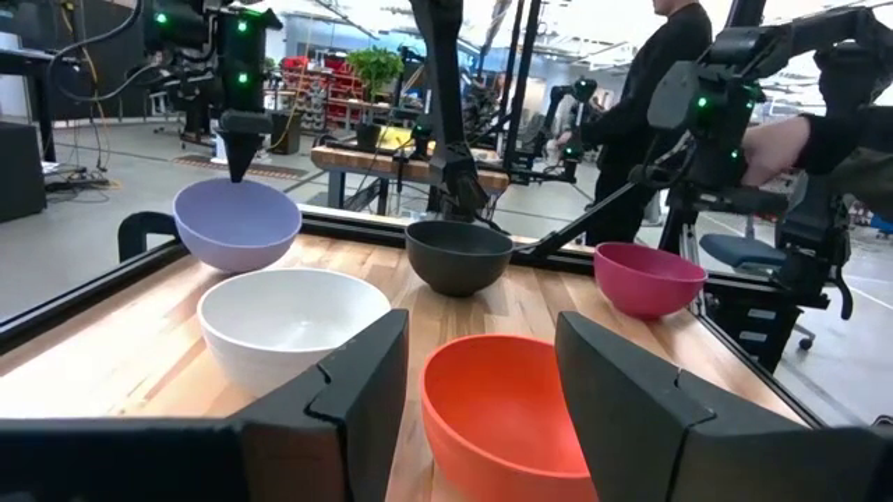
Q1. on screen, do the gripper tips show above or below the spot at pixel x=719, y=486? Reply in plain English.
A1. In the photo, the gripper tips are above the spot at pixel x=719, y=486.

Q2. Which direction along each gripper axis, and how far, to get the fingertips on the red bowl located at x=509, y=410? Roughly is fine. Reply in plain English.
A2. The arm brings its fingertips to the red bowl located at x=509, y=410 by translating the gripper 4 cm right, 19 cm down and 21 cm forward.

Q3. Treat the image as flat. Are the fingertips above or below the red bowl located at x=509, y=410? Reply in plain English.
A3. In the image, the fingertips are above the red bowl located at x=509, y=410.

